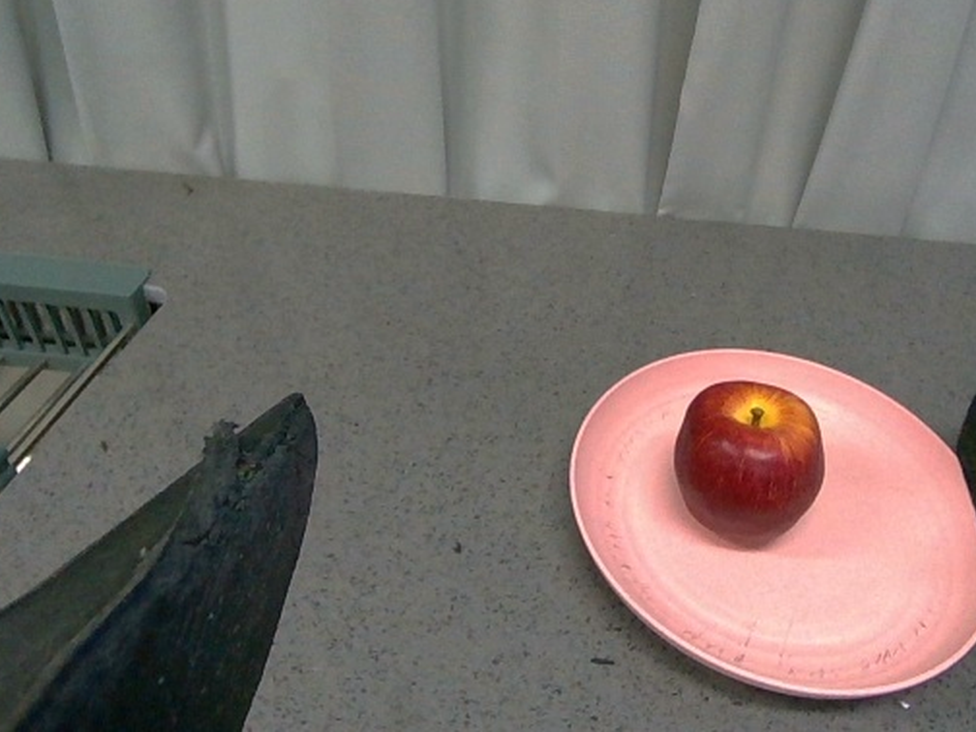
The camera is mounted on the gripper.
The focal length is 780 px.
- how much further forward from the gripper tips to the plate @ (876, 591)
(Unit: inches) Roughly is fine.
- approx. 7 inches
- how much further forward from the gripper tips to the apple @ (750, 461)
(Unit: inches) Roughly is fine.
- approx. 8 inches
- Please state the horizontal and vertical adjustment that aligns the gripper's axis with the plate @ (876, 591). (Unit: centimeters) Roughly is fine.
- right by 15 centimeters, then down by 27 centimeters
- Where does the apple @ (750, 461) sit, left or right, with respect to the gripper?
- right
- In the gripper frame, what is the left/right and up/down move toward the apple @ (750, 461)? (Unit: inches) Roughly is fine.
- right by 3 inches, then down by 8 inches
